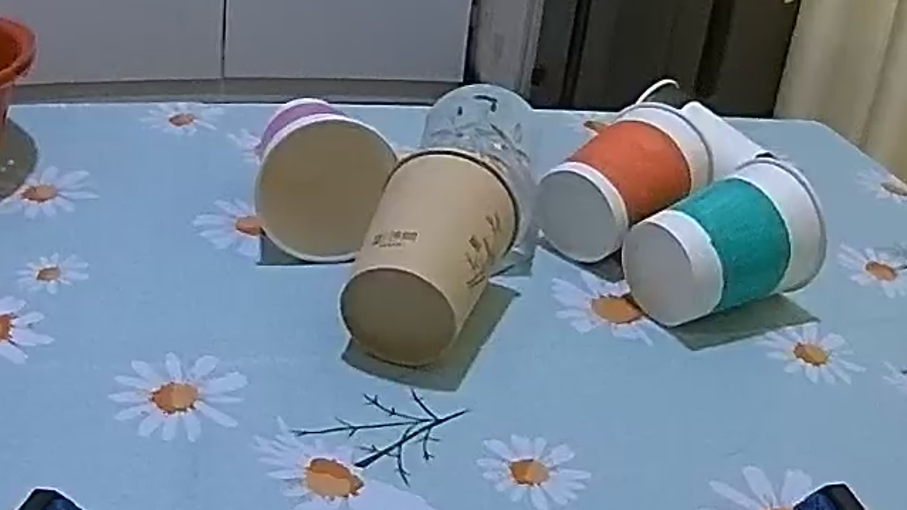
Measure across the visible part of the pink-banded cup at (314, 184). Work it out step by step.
Actual span: about 7.5 cm
Edge pixels: (285, 251), (346, 114)
Span in the image = sqrt((346 - 285)^2 + (251 - 114)^2) = 150 px
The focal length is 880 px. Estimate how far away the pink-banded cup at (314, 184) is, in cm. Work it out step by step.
Distance from the camera = focal length * actual span / span in the image = 880 * 7.5 / 150 = 44.0 cm
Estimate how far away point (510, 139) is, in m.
0.45
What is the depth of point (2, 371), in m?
0.34
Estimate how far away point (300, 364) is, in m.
0.37
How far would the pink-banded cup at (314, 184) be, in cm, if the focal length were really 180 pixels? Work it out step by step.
Distance from the camera = focal length * actual span / span in the image = 180 * 7.5 / 150 = 9.0 cm
